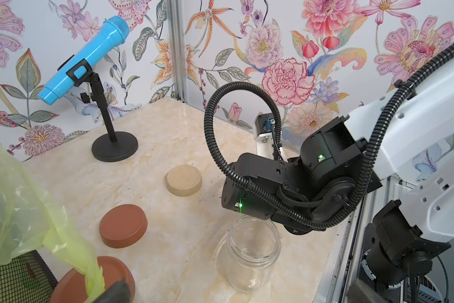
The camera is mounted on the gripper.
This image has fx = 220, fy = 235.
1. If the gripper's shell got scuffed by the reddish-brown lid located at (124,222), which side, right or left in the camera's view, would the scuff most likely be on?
Left
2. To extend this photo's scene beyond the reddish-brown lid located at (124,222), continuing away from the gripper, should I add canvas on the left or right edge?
Left
